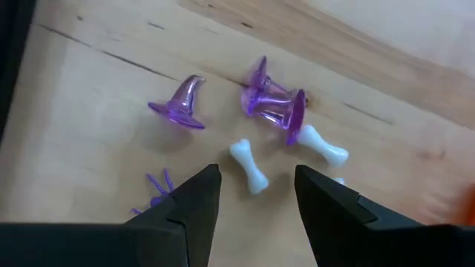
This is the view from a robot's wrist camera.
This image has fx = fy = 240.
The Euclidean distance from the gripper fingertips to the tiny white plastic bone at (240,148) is 0.7 in.
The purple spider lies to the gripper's left.
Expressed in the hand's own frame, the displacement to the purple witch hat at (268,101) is 0.1 in to the right, 1.3 in up and 0.2 in forward.
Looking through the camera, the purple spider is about 4.1 in away.
